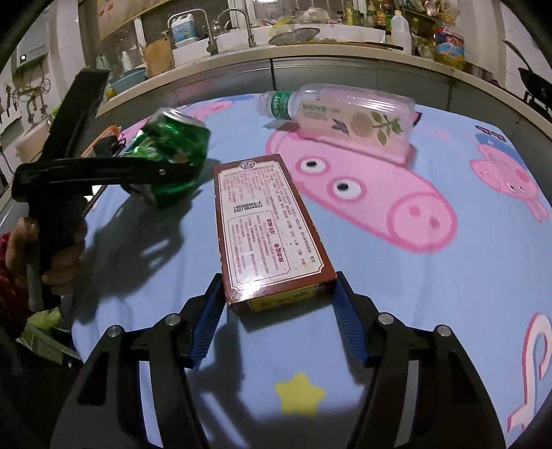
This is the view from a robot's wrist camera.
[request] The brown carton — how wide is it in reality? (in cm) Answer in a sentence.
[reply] I'd put it at 5.6 cm.
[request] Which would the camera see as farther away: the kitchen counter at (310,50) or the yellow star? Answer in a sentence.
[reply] The kitchen counter is the farther one.
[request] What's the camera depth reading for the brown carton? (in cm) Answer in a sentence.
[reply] The camera is 12.5 cm from the brown carton.
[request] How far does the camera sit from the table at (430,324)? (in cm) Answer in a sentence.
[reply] I'd estimate 9.3 cm.
